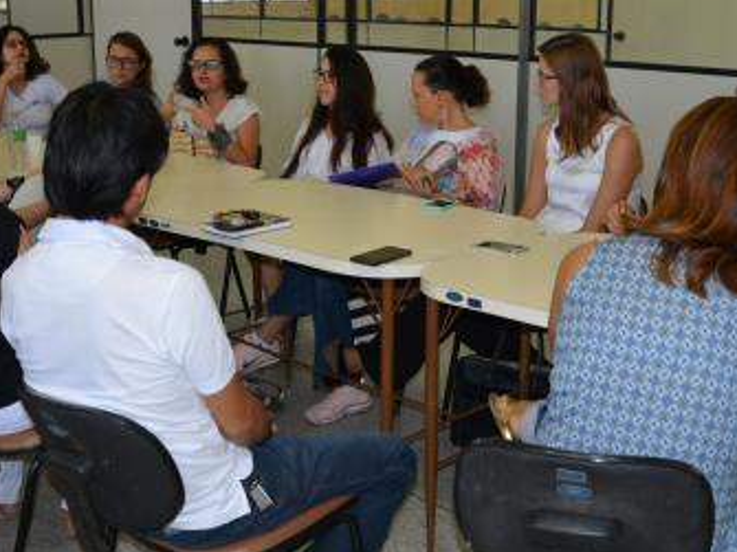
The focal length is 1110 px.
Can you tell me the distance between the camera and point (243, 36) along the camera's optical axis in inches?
286

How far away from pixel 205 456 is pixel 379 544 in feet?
1.97

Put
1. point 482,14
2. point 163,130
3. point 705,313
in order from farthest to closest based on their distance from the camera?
point 482,14
point 163,130
point 705,313

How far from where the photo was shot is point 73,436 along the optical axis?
6.30 feet

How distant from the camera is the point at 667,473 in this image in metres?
1.63

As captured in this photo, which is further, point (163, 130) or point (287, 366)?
point (287, 366)

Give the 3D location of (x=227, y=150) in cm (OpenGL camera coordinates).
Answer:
(-61, 54, -480)

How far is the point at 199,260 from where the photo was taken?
6.14m

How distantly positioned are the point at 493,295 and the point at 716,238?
0.84m

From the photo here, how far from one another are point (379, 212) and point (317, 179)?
0.83 metres

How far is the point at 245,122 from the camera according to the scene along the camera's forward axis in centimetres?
484

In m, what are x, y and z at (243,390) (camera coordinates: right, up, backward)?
(-0.23, -0.21, -2.06)

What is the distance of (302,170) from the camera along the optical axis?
14.6 ft

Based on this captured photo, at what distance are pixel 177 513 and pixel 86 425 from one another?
0.73ft

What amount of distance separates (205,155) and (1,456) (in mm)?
2392

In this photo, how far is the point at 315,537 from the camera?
86.8 inches

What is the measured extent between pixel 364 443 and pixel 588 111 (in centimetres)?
175

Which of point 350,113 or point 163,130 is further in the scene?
point 350,113

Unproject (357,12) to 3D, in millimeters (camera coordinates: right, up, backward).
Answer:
(-65, 1553, -6574)

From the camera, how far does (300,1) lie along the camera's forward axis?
6963mm

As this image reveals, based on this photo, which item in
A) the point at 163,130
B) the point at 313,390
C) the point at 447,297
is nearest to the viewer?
the point at 163,130

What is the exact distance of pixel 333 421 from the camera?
12.7 feet
